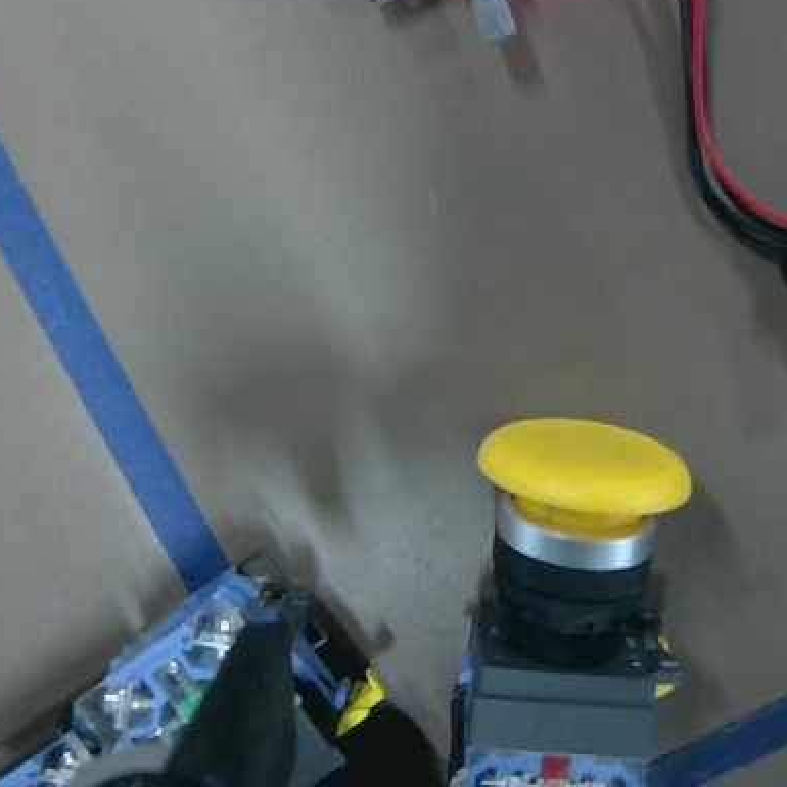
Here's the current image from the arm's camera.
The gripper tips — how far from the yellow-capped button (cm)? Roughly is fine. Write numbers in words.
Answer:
Three centimetres
